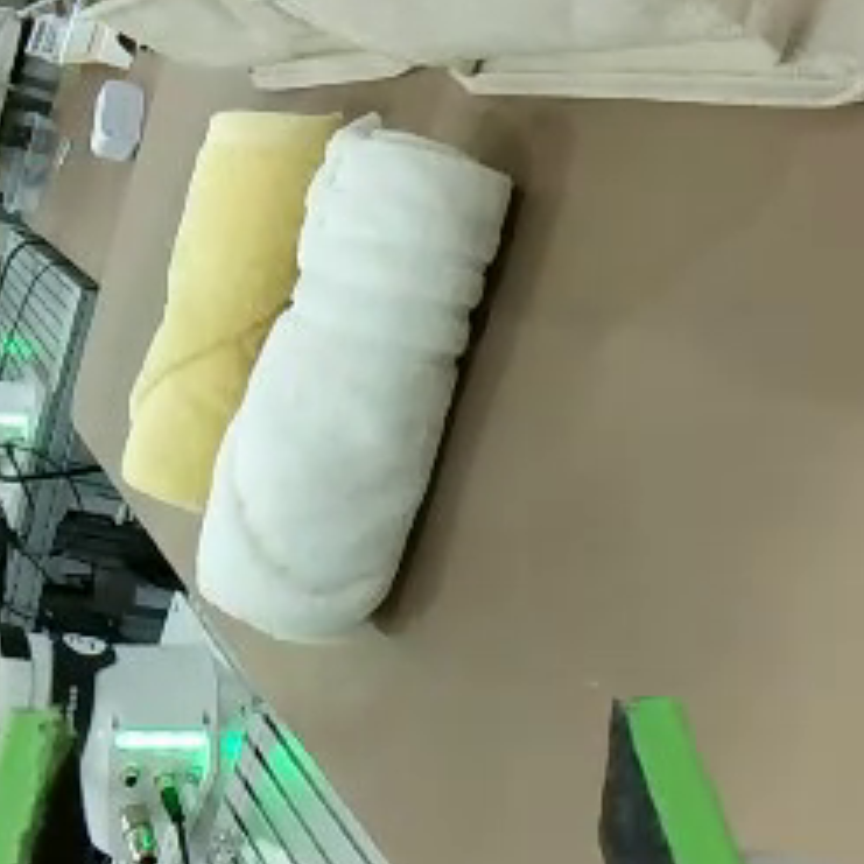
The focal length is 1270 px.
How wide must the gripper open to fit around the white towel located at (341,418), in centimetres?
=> Around 7.7cm, I'd say.
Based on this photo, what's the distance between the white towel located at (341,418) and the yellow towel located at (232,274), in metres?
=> Somewhere around 0.184m.
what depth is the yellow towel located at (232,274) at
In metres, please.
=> Roughly 0.649m from the viewpoint.
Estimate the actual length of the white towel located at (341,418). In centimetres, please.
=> I'd guess 20.4cm.
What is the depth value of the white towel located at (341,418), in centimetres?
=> Estimated at 49.2cm.
